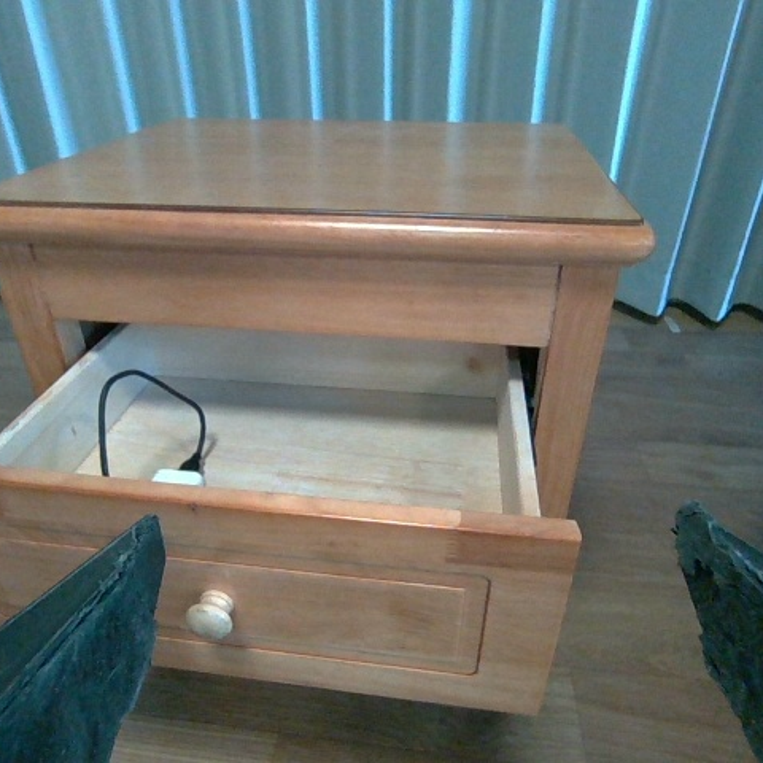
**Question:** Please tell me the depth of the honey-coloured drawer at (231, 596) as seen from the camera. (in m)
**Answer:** 0.343 meters

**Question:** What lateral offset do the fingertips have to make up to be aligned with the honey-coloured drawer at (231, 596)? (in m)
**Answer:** left: 0.078 meters

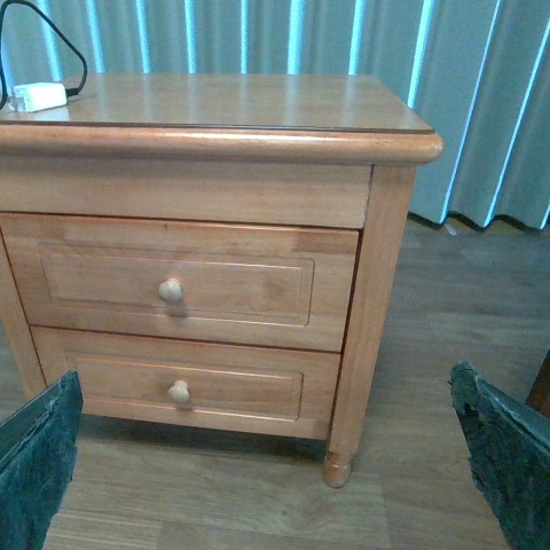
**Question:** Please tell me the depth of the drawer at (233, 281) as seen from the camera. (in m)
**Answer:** 0.474 meters

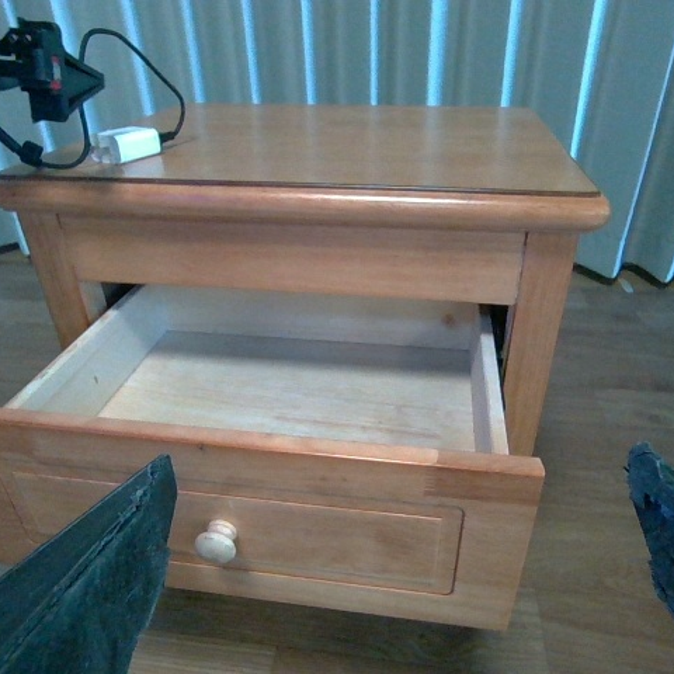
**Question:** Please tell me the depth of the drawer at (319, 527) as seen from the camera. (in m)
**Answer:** 0.331 meters

